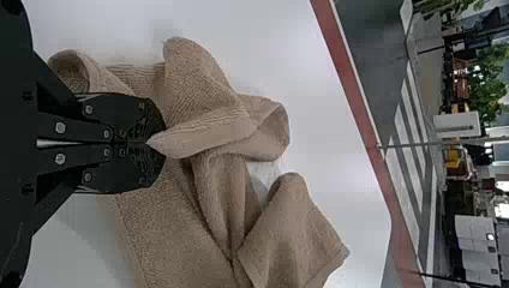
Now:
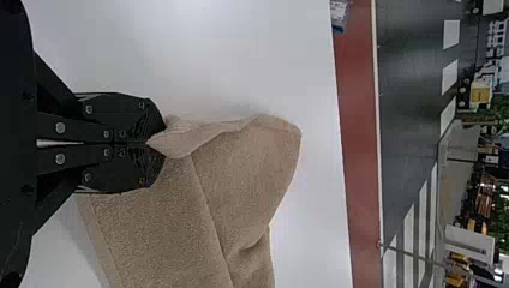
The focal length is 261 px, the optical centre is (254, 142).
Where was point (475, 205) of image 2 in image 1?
[454, 91]
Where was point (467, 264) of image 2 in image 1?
[460, 144]
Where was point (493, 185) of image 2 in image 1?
[465, 68]
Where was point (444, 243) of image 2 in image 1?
[435, 132]
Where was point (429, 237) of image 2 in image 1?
[421, 131]
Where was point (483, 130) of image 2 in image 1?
[443, 18]
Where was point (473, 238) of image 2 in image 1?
[459, 118]
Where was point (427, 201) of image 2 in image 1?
[411, 99]
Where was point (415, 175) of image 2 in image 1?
[393, 80]
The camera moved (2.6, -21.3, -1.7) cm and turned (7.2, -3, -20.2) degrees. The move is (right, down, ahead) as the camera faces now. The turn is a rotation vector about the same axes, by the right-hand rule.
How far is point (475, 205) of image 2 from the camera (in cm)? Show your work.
In image 1: (454, 91)
Lens distortion: small
With the camera's turn undone = (454, 91) rotated by (-7.2, 3, 20.2) degrees = (476, 200)
Disparity in y = 200 − 205 = -5 px, too small to triangulate
Depth ≈ 826.2 cm
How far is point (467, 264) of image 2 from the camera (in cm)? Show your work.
In image 1: (460, 144)
Lens distortion: small
With the camera's turn undone = (460, 144) rotated by (-7.2, 3, 20.2) degrees = (469, 256)
Disparity in y = 256 − 264 = -8 px, too small to triangulate
Depth ≈ 678.5 cm
